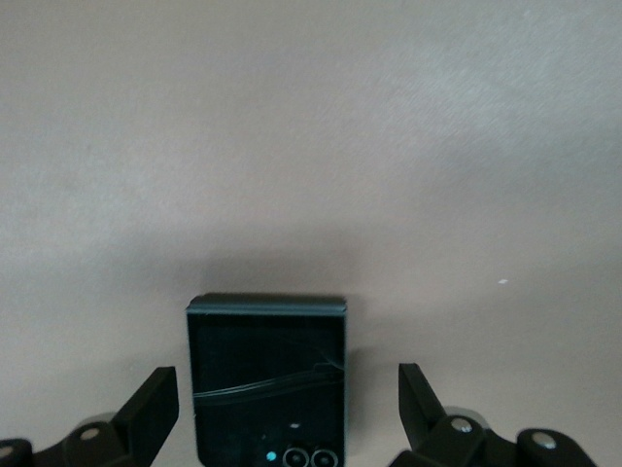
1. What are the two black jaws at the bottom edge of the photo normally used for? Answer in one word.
Gripping
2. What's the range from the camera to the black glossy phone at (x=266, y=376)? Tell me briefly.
Maybe 16.5 centimeters.
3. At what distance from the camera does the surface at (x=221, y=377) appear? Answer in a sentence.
I'd say 16.6 centimeters.
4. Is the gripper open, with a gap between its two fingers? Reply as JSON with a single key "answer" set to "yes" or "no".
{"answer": "yes"}
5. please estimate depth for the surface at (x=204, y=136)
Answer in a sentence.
That's 16.9 centimeters.
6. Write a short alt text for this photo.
Dark flip phone between two black gripper fingers
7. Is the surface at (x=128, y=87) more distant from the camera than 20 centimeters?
no
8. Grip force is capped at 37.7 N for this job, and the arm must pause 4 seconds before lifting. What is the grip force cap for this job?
37.7 N
